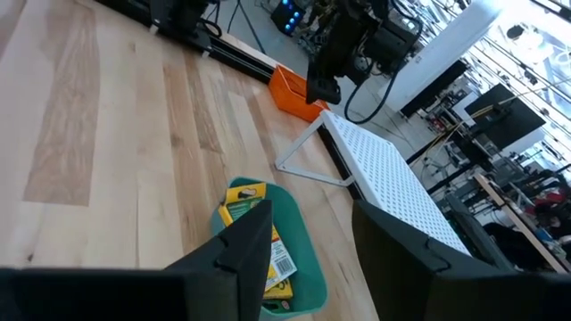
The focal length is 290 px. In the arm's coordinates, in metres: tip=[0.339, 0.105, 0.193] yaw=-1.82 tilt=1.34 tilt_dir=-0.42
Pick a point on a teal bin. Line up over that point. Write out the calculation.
Teal bin: at (308, 280)
Going straight down, the gripper lands: below the picture
Gap right in the picture ≈ 0.147 m
Gap up in the picture ≈ 0.109 m
Picture right, in the arm's axes = (cos(yaw), sin(yaw)) = (cos(-1.82), sin(-1.82)) = (-0.247, -0.969)
Picture up, in the arm's axes = (-sin(yaw), cos(yaw)) = (0.969, -0.247)
Move = gap right × picture right + gap up × picture up = 0.147 × (-0.247, -0.969) + 0.109 × (0.969, -0.247) = (0.069, -0.169) m
Goal = tip + move = (0.339, 0.105) + (0.069, -0.169) = (0.408, -0.064) m
Length of the move = √(0.069² + (-0.169)²) = 0.183 m
Lined up already (within 0.02 m)? 0.183 ≥ 0.02, so no
